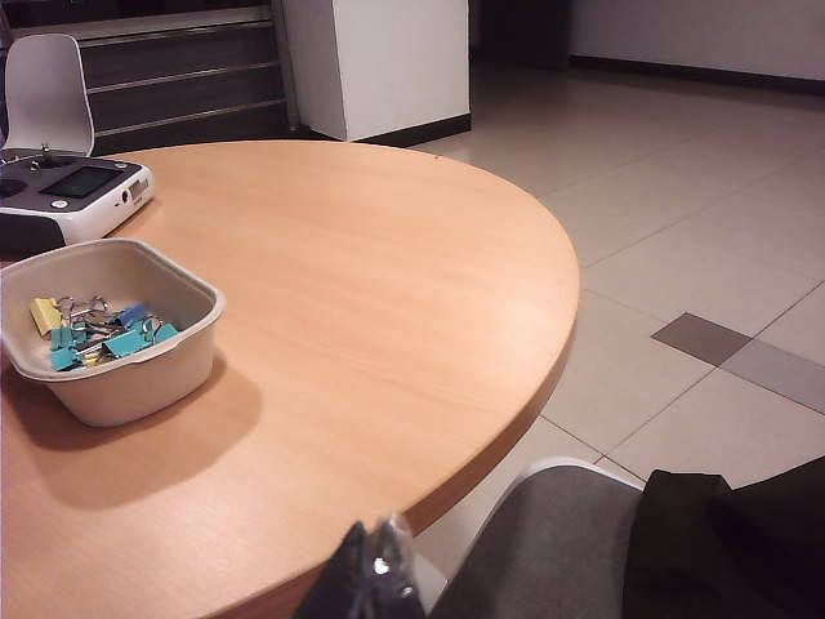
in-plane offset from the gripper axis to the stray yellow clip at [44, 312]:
265 millimeters to the left; 141 millimeters down
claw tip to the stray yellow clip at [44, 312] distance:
417 millimeters
